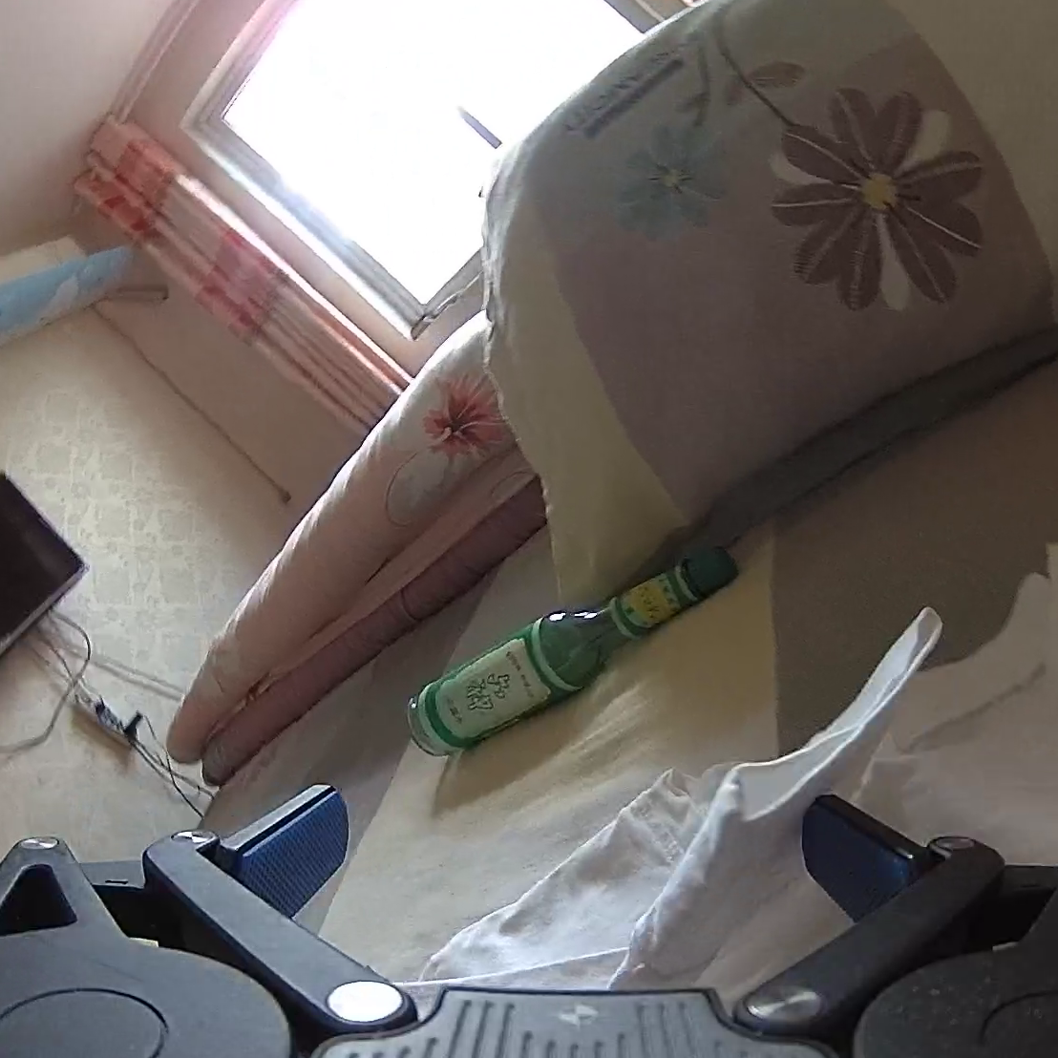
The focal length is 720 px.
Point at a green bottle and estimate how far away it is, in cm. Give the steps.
Position in the image: (556, 654)
Edge pixels: (554, 613), (590, 682)
Span in the image = sqrt((590 - 554)**2 + (682 - 613)**2) = 78 px
Real span ~ 4.5 cm
Depth = focal length * real span / span in the image = 720 * 4.5 / 78 = 41.5 cm
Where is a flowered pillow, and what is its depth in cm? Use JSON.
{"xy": [827, 189], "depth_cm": 25.6}
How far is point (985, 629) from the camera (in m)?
0.208
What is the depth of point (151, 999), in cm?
5.0
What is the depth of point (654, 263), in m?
0.317
